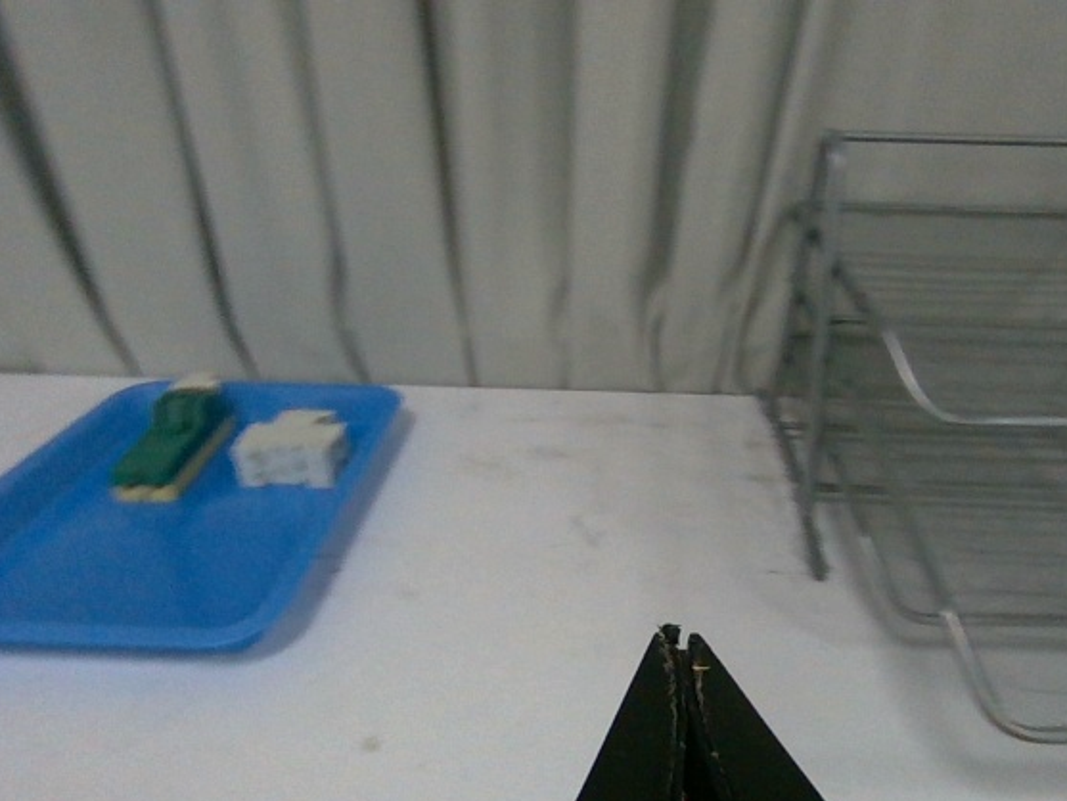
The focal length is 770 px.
Input: Which way should the white terminal block at (301, 449) slide to reach the farther side edge of the photo, left or right? Answer in JSON.
Output: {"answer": "right"}
Input: To push the rack at (1060, 478) off the nearer of the photo's left and right edges, which side of it do I poke, right or left? Answer in JSON.
Output: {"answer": "left"}
